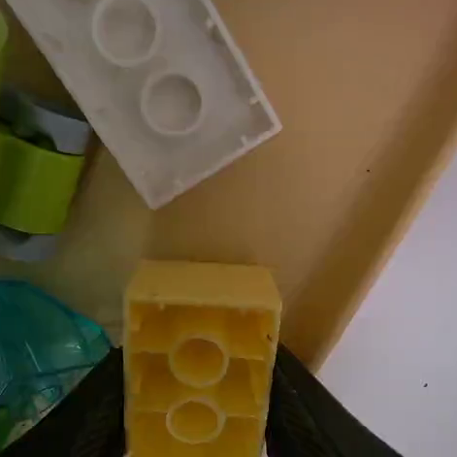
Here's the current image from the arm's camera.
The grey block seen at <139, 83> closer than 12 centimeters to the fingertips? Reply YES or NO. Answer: YES.
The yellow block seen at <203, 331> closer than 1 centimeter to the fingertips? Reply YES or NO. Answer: NO.
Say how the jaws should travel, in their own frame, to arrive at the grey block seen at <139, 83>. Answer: 1.2 centimeters to the left, 6.5 centimeters up, 1.0 centimeters forward.
